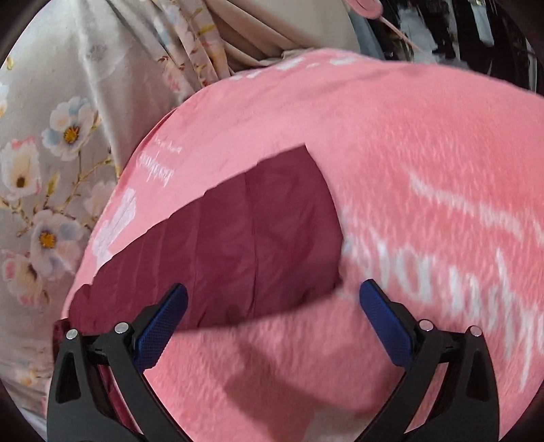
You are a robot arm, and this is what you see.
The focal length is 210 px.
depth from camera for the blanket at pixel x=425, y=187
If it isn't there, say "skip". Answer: 4.4 inches
